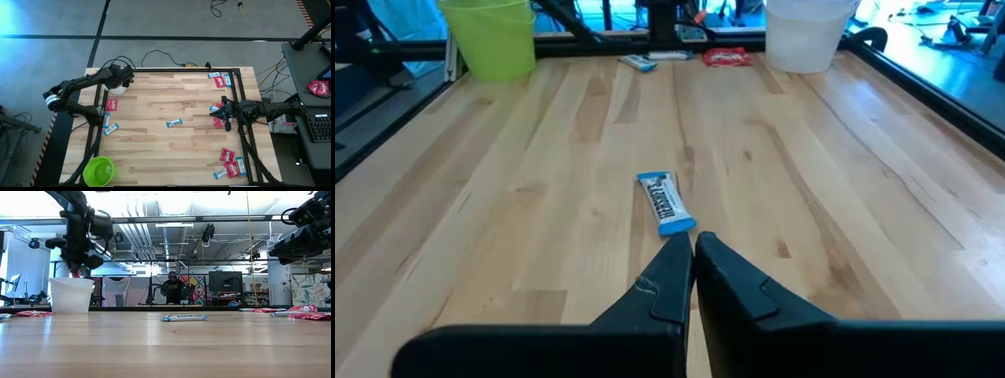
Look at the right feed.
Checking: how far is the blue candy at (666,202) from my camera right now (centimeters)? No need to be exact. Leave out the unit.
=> 34
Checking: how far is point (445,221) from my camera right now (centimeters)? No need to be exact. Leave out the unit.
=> 33
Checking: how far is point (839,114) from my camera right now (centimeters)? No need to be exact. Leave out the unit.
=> 50
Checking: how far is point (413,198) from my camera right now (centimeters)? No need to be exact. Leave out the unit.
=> 36
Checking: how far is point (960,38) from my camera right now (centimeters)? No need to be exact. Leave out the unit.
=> 300
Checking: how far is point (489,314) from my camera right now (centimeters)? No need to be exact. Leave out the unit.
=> 26
